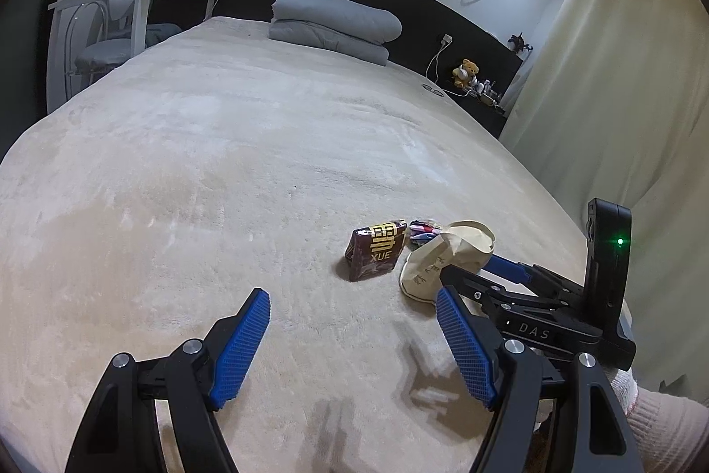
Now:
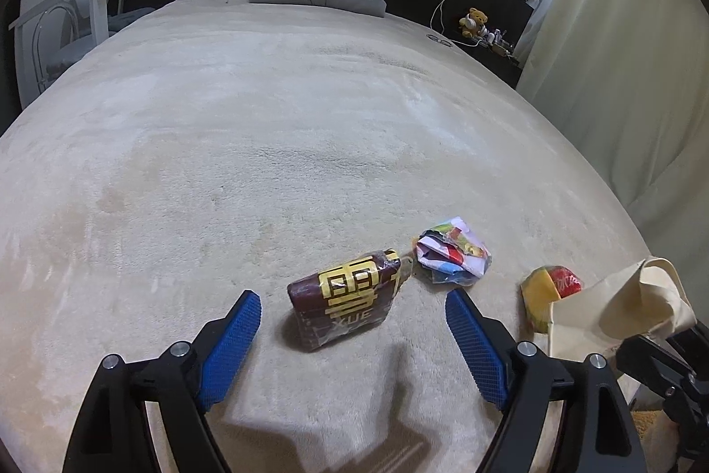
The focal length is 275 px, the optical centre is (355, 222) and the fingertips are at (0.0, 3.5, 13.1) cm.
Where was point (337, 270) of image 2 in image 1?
[378, 225]
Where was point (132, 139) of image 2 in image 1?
[222, 145]
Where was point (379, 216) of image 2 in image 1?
[386, 216]
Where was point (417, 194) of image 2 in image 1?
[409, 207]
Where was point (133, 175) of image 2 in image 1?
[229, 168]
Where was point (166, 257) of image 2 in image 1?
[258, 221]
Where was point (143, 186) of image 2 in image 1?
[239, 176]
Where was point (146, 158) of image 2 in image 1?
[238, 159]
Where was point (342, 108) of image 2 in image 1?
[360, 148]
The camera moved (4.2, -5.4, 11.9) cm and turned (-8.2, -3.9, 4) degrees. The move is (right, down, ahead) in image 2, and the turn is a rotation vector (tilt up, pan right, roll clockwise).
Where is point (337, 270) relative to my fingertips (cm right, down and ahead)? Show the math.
Match in image 1: (378, 225)
Lens distortion: small
Corrected for the turn = (378, 225) rotated by (8.2, 3.9, -4) degrees = (396, 183)
Disparity in y = 183 - 270 = -87 px
Pixels from centre = 183 - 222 = -39 px
Depth = (focal length × move down - pixels from centre × move ahead) / disparity = (275 × (-5.4) - (-39) × 11.9) / (-87) = (-1485 - (-464.1)) / (-87) = -1020.9 / (-87) = 11.7 cm
Right of the camera = (x - centre x) × depth / focal length = (337 - 355) × 11.7 / 275 = -0.8 cm
Down from the camera = (y - centre y) × depth / focal length = (270 - 222) × 11.7 / 275 = 2.0 cm
Offset = (right, down, depth) - fingertips = (-0.8, 2.0, 11.7) - (0.0, 3.5, 13.1) = (-0.8, -1.5, -1.4) cm
Between the fingers? maybe
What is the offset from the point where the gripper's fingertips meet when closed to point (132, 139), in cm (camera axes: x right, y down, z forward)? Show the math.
Match in image 1: (222, 145)
Lens distortion: too large to triangulate
Depth by eye ≈ 17.4 cm
Right of the camera ≈ -19.5 cm
Down from the camera ≈ -7.2 cm
Offset = (right, down, depth) - fingertips = (-19.5, -7.2, 17.4) - (0.0, 3.5, 13.1) = (-19.5, -10.7, 4.3) cm
Between the fingers? no
